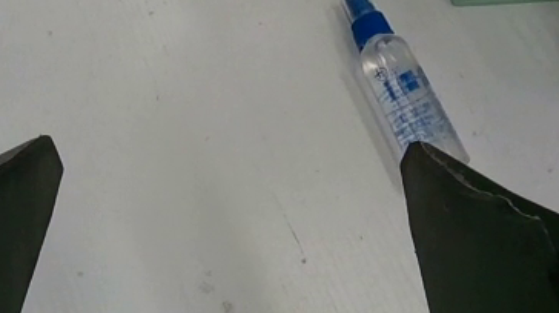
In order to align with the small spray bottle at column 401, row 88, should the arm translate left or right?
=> right
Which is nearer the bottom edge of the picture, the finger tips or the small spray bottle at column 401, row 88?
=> the finger tips
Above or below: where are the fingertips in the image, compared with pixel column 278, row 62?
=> below
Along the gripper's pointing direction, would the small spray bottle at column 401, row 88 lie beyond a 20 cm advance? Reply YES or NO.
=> NO
